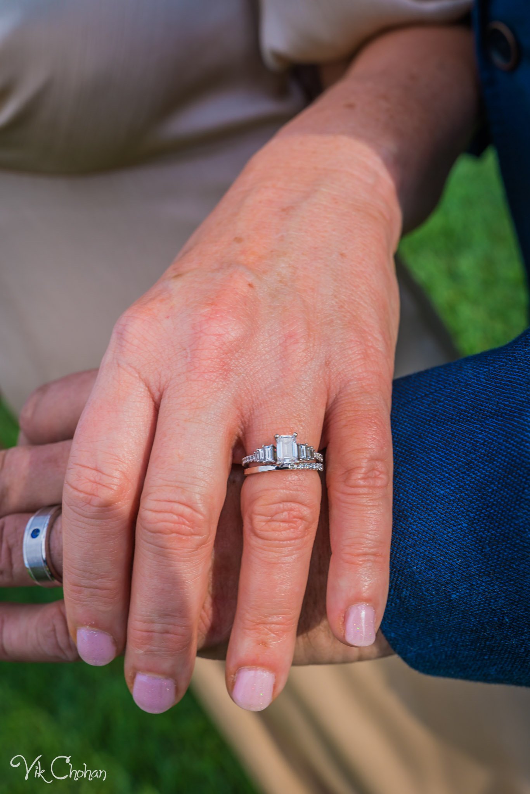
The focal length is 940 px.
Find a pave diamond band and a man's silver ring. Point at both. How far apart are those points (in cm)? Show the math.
Pave diamond band: pixel (284, 456), depth ≈ 22.8 cm
Man's silver ring: pixel (40, 546), depth ≈ 25.8 cm
Offset in the image plane ≈ 7.1 cm
Depth offset = 25.8 − 22.8 = 3.0 cm
Distance = √(offset in the image plane² + depth offset²) = √(7.1² + 3.0²) = 7.7 cm
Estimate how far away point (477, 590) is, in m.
0.234
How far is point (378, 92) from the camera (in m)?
0.302
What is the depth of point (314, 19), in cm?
30.4
